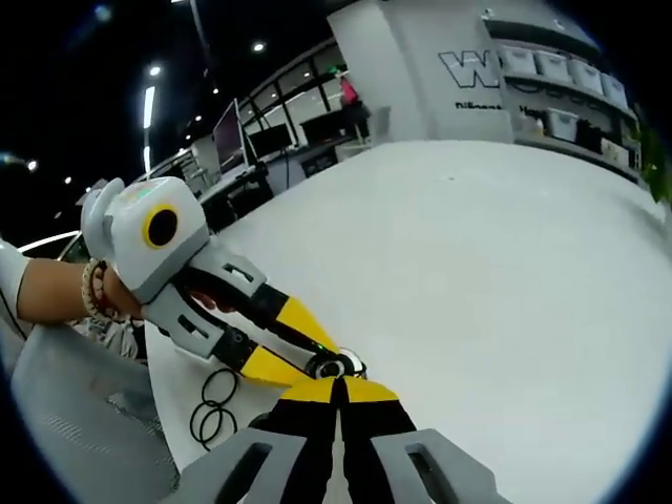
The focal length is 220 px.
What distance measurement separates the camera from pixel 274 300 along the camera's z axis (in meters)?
0.14

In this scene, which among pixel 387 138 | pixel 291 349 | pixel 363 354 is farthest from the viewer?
pixel 387 138

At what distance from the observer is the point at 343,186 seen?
0.51 metres

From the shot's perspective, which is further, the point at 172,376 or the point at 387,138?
the point at 387,138

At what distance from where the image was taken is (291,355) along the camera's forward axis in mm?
175

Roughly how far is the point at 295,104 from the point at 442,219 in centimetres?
432.6

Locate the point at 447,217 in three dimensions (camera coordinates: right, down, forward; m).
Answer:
(0.151, -0.068, 0.275)

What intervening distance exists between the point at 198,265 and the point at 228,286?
0.03 m

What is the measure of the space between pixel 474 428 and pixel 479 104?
2568mm

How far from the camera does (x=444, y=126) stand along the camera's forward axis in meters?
0.85

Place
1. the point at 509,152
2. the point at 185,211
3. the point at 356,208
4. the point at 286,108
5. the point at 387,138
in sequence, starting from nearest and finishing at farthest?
the point at 185,211, the point at 356,208, the point at 509,152, the point at 387,138, the point at 286,108

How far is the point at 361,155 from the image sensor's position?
2.645ft

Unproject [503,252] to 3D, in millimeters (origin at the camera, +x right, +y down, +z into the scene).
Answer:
(178, -16, 192)

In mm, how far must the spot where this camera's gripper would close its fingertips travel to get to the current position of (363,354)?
37

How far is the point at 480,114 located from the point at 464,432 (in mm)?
1187

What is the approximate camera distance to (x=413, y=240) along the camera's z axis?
0.840 ft

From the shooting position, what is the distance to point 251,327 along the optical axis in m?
0.22

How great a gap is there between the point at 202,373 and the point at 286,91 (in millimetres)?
4617

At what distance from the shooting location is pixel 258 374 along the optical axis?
0.11 meters

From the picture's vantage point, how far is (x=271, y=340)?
0.637 ft

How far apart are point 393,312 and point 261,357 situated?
0.11m

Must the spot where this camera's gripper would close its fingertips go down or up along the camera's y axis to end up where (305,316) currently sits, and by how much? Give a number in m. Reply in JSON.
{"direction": "up", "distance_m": 0.030}

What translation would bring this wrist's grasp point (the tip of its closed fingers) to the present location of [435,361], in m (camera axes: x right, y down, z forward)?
(0.063, 0.004, 0.009)

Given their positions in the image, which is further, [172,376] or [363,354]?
[172,376]

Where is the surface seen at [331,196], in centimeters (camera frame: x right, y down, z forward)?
(-1.7, -15.6, 47.3)

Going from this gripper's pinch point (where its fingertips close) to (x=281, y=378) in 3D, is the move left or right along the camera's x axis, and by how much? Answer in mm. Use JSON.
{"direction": "left", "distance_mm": 37}

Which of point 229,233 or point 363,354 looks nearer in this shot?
point 363,354
